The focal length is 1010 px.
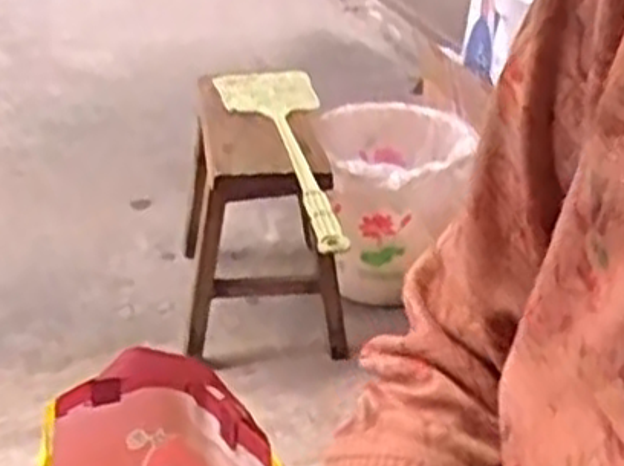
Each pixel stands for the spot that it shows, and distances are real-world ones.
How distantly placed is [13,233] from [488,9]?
2.473 ft

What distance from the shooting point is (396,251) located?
4.427 ft

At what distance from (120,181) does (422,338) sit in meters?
1.32

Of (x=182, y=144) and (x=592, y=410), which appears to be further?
(x=182, y=144)

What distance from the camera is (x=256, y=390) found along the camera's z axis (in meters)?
1.27

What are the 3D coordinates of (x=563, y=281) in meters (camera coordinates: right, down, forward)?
(0.069, 0.013, 0.282)

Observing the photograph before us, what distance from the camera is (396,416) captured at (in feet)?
1.20

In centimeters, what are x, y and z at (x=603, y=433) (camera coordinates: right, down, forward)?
(7.3, 5.0, 25.8)

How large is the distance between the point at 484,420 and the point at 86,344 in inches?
40.45

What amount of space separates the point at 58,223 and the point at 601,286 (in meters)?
1.33

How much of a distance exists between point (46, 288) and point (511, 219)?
45.33 inches

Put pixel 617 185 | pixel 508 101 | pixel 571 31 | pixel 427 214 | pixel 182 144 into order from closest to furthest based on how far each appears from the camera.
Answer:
pixel 617 185
pixel 571 31
pixel 508 101
pixel 427 214
pixel 182 144

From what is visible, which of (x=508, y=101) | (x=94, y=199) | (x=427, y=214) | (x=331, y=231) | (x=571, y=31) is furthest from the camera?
(x=94, y=199)

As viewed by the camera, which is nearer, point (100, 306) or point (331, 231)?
point (331, 231)

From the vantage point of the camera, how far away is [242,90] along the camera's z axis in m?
1.28

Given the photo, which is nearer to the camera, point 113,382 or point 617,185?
point 617,185

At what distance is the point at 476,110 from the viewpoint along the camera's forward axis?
1.46 metres

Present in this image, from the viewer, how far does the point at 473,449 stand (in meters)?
0.35

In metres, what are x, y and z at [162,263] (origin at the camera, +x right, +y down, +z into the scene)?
(-0.218, 0.045, 1.470)

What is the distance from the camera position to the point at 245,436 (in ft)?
2.47

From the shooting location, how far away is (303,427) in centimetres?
120.6

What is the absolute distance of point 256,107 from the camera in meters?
1.26

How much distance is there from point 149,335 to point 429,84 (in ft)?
1.78
